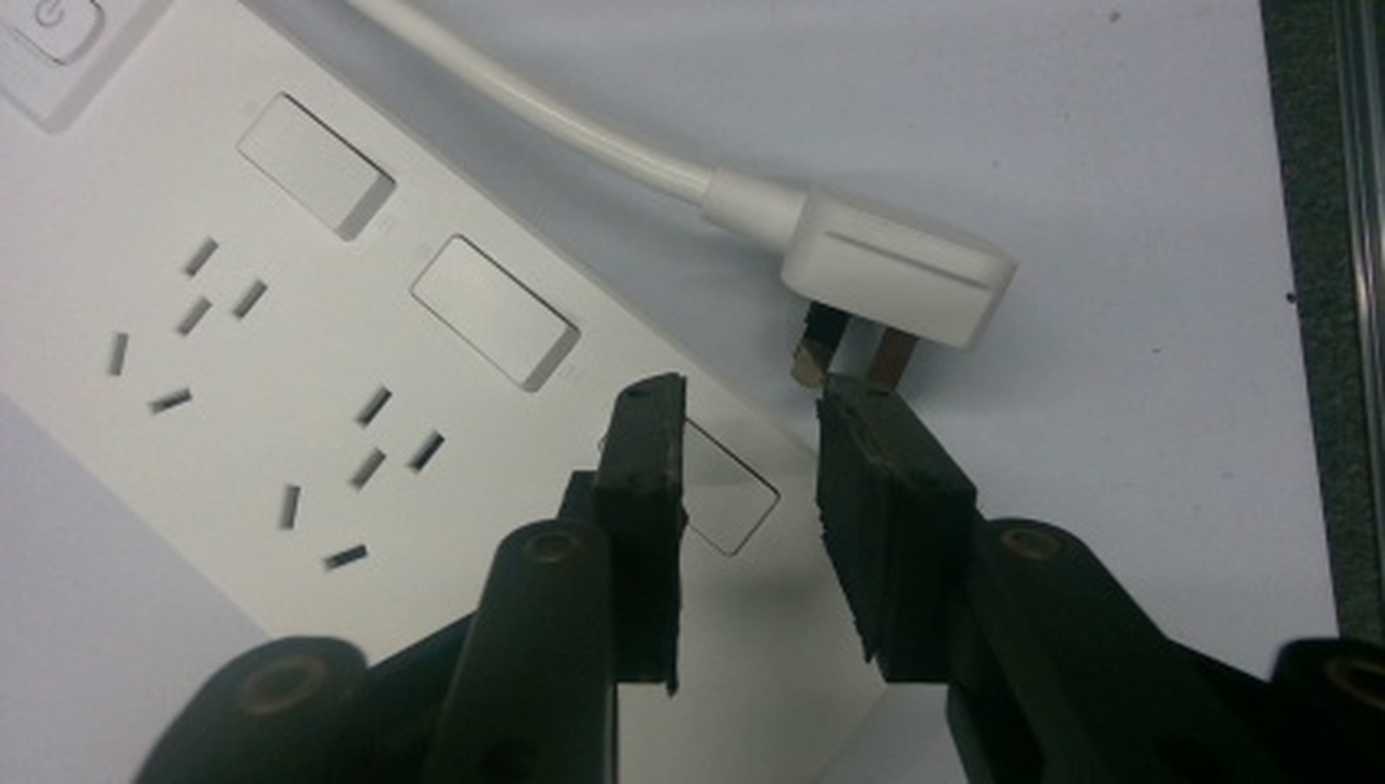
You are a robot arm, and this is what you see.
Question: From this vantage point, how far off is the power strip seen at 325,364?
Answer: roughly 0.126m

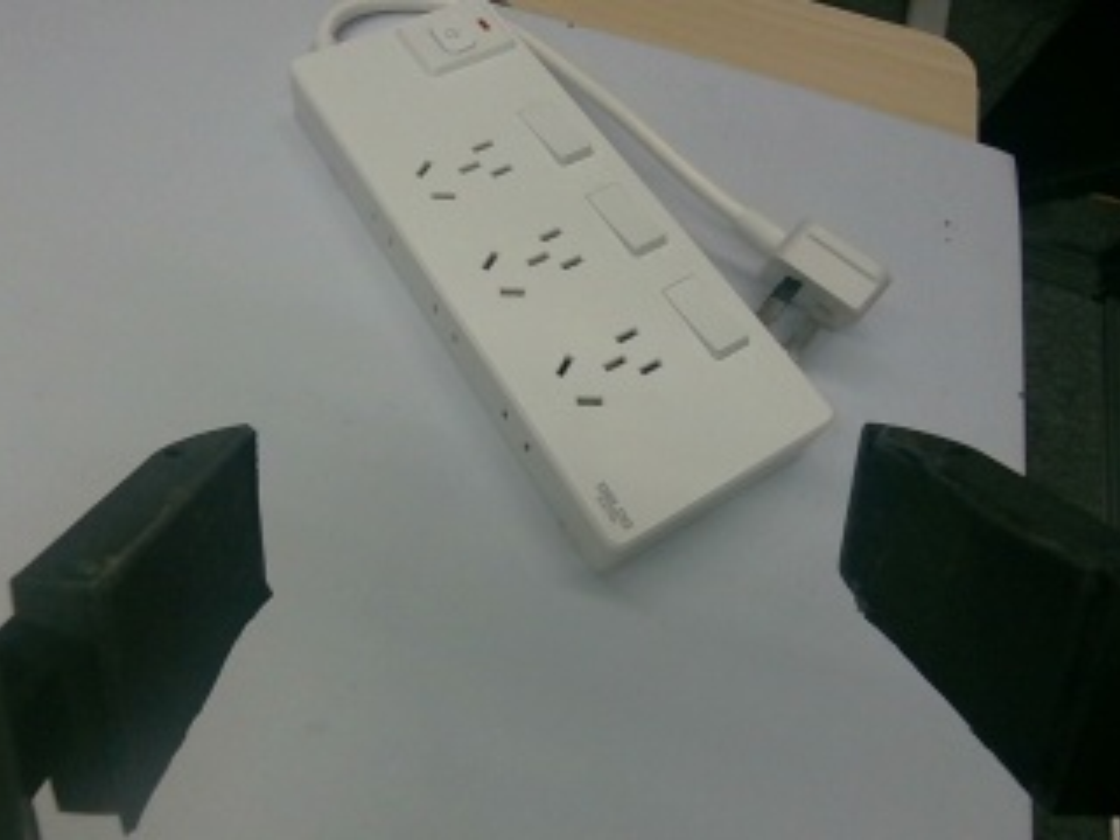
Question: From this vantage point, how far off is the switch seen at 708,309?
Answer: roughly 0.240m

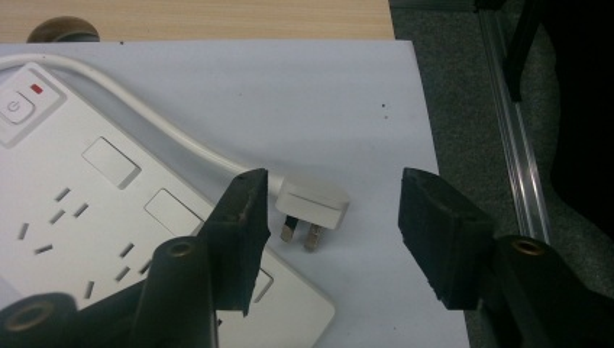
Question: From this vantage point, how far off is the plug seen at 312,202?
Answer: roughly 0.153m

